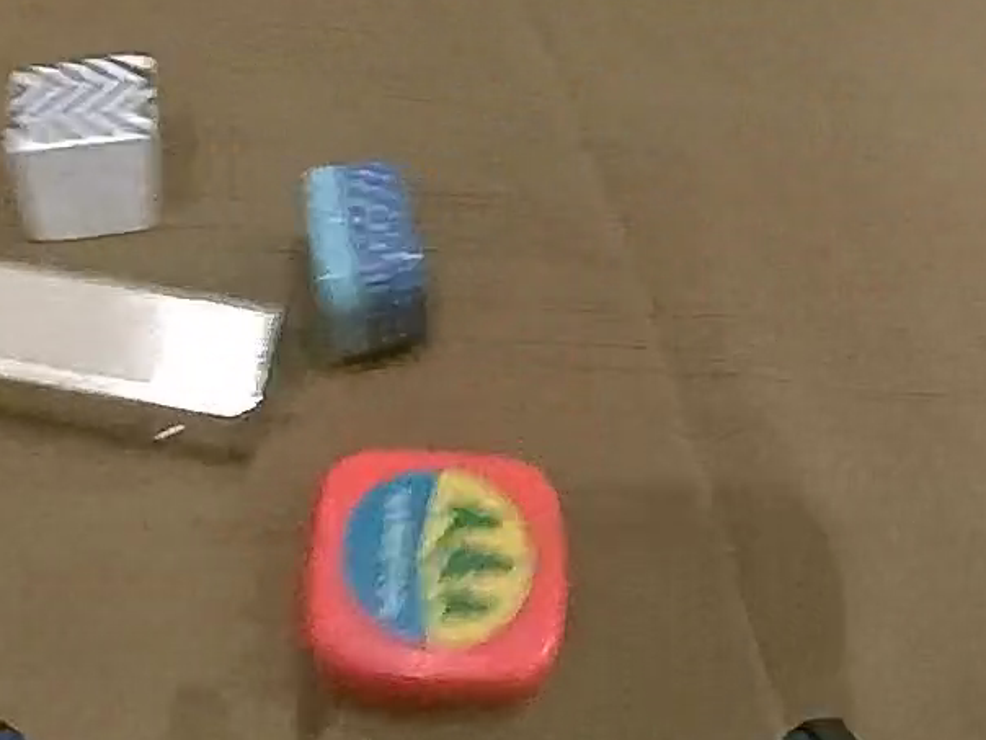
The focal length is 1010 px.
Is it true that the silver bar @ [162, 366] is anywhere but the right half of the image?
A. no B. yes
B.
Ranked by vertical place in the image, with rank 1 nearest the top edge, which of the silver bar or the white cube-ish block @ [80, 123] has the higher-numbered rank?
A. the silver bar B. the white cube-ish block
A.
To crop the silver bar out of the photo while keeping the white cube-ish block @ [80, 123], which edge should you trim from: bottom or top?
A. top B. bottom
B.
